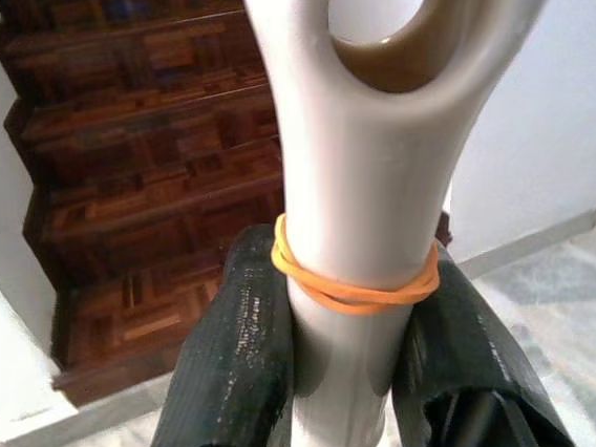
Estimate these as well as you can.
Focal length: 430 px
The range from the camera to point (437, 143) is 59 mm.
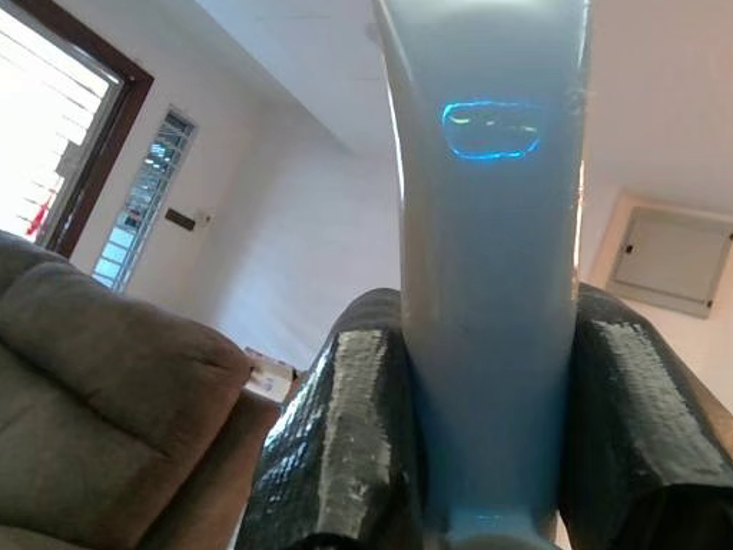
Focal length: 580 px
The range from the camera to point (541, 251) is 64 mm.
